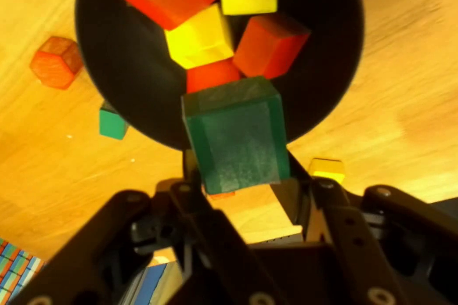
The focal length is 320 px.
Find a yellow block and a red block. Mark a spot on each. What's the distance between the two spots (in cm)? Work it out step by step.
Yellow block: pixel (200, 37), depth ≈ 21.3 cm
Red block: pixel (270, 46), depth ≈ 20.6 cm
Difference in the image plane ≈ 4.5 cm
Depth difference = 21.3 − 20.6 = 0.7 cm
Total distance = √(difference in the image plane² + depth difference²) = √(4.5² + 0.7²) = 4.6 cm
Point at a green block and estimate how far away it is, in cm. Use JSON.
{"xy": [241, 142], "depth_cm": 13.5}
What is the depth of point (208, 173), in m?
0.14
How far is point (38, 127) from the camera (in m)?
0.37
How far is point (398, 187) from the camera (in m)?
0.33
